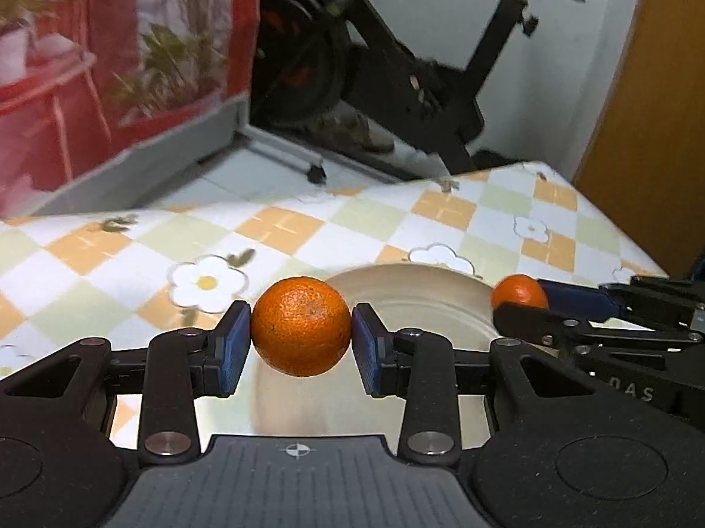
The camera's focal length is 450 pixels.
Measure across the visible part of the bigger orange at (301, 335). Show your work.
Physical span ≈ 3.6 cm
Opposite edges: (301, 276), (301, 377)
Span in pixels = 377 − 276 = 101 px
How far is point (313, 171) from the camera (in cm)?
128.8
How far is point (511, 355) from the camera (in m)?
0.088
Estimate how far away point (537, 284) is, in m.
0.216
